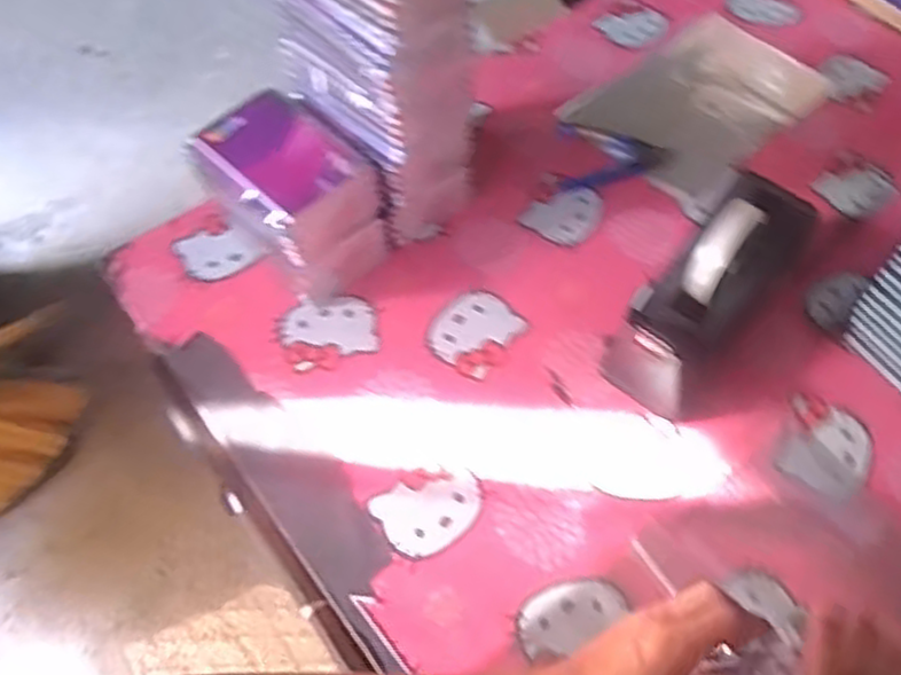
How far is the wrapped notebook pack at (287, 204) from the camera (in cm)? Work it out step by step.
Edges: (225, 112), (374, 268)
True size: about 18.3 cm
Apparent size = sqrt((374 - 225)^2 + (268 - 112)^2) = 216 px
Focal length: about 810 px
Depth = focal length * true size / apparent size = 810 * 18.3 / 216 = 68.6 cm
